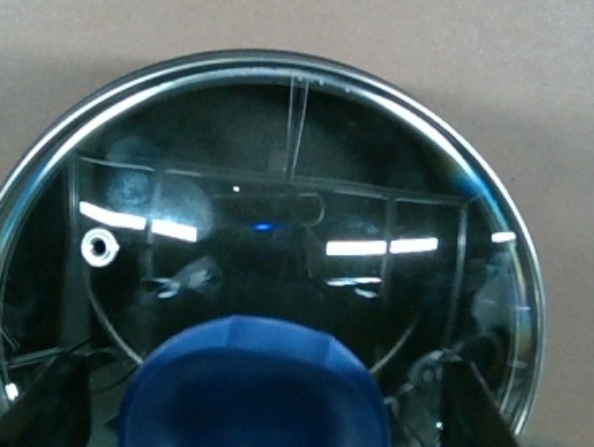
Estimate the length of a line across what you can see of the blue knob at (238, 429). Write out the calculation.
True size ≈ 6.0 cm
Edges: (117, 429), (390, 429)
Size in pixels = 390 − 117 = 273 px
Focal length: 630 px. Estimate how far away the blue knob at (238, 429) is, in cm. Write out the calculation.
Depth = focal length × true size ÷ size in pixels = 630 × 6.0 ÷ 273 = 13.8 cm
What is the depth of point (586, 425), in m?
0.287
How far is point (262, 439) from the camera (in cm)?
14.1
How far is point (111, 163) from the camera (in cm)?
18.9
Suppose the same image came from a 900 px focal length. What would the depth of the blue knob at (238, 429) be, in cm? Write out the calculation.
Depth = focal length × true size ÷ size in pixels = 900 × 6.0 ÷ 273 = 19.8 cm
